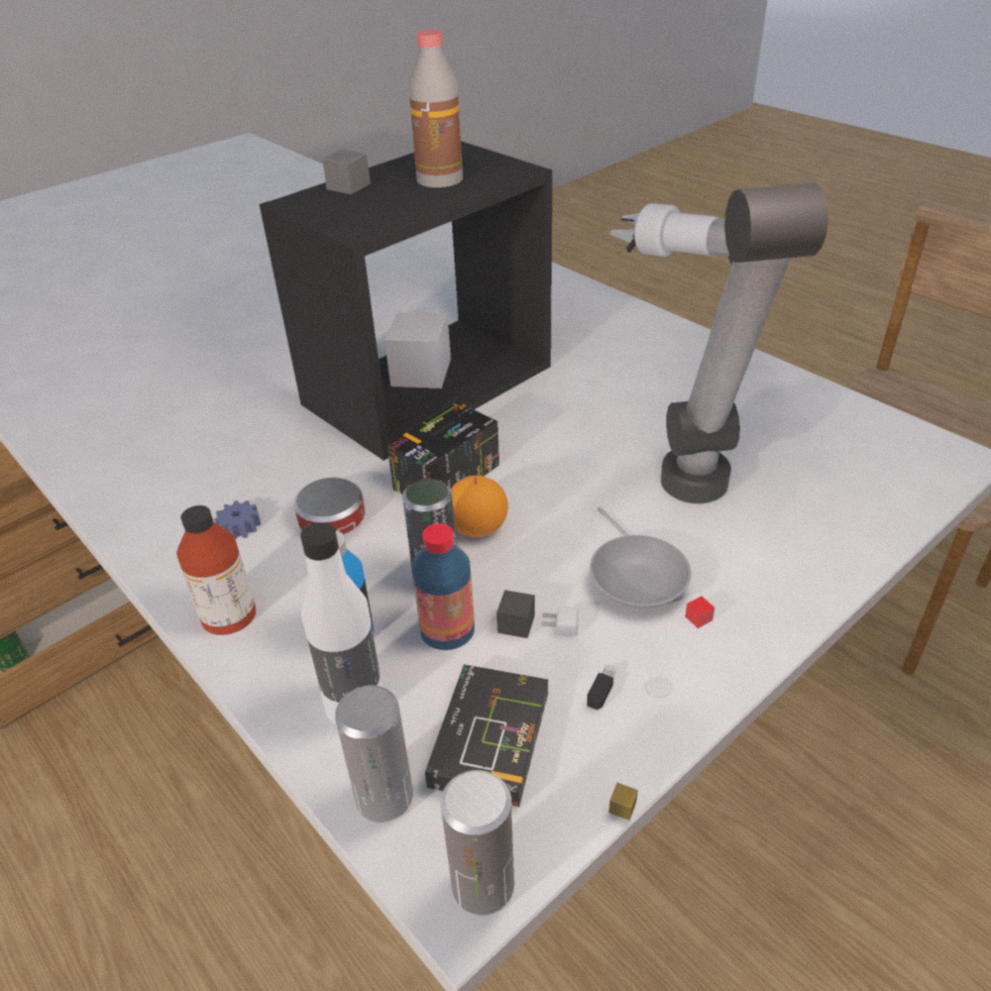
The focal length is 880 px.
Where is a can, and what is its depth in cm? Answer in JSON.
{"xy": [479, 841], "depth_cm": 64.6}
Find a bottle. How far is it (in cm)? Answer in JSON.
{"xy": [214, 574], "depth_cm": 91.3}
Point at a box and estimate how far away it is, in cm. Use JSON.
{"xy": [418, 350], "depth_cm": 127.5}
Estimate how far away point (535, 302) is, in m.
1.310
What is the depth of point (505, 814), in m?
0.650
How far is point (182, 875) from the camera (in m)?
1.672
